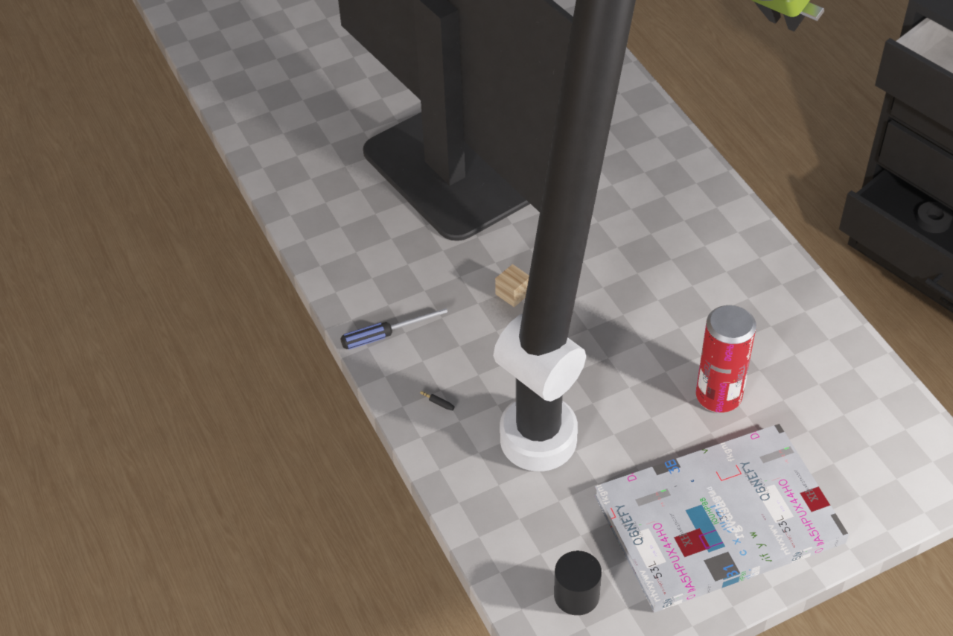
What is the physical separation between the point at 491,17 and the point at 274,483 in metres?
1.232

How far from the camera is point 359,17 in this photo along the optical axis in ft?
6.351

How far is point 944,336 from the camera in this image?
2.798m

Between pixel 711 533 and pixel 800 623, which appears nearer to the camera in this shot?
pixel 711 533

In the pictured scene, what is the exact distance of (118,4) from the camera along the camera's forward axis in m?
3.493

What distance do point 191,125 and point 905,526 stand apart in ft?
6.814

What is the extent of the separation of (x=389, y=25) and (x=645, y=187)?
38.6 centimetres

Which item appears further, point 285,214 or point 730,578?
point 285,214

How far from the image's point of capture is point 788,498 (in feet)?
5.146

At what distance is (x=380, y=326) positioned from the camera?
1732 mm

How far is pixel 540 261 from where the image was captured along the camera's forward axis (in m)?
1.417

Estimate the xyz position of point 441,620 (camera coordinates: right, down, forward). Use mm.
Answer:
(-57, 502, 2444)

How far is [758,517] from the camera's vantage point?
1555mm

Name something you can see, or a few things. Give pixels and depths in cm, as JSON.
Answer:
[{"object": "block", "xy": [511, 285], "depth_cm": 175.1}, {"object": "can", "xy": [725, 358], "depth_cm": 158.2}]

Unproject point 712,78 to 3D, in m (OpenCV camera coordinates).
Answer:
(0.523, -0.532, 3.275)

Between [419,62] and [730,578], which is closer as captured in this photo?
[730,578]

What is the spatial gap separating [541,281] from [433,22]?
42.3cm

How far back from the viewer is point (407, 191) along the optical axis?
188.3 centimetres
